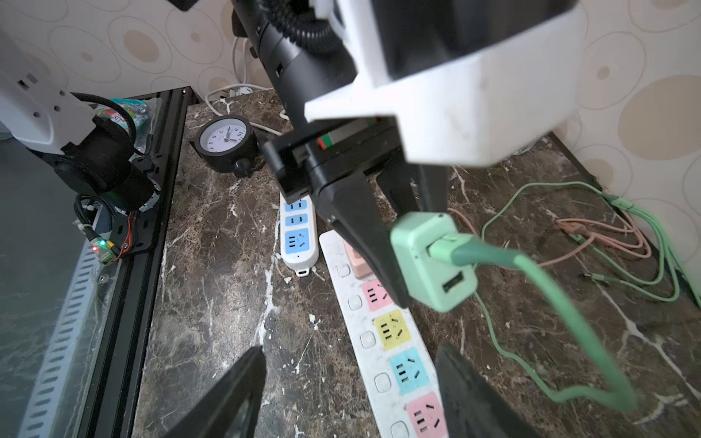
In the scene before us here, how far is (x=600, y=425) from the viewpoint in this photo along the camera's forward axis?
26.1 cm

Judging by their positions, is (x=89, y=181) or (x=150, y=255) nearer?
(x=89, y=181)

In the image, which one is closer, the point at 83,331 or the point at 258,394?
the point at 258,394

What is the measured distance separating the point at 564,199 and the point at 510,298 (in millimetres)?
197

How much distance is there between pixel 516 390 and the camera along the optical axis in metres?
0.279

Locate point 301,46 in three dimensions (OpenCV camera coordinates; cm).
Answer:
(-2.4, -7.9, 12.2)

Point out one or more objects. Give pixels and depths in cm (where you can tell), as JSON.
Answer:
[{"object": "green cable", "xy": [550, 288]}, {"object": "mint green plug", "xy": [439, 272], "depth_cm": 11.2}, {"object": "pink socket", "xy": [375, 296], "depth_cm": 30.7}]

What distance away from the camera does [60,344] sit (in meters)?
0.324

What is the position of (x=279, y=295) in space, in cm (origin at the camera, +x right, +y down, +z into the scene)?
(-9.8, 10.2, 34.3)

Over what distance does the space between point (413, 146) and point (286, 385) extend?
32.0 cm

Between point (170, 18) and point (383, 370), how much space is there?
69.8 centimetres

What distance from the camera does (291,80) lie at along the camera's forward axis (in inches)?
5.04

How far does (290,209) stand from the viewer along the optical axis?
37.6 cm

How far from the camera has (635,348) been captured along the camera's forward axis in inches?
11.55

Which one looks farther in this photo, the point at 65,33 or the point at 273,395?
the point at 65,33

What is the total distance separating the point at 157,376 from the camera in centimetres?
30.3

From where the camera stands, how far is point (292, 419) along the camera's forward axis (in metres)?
0.276

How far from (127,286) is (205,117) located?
13.74 inches
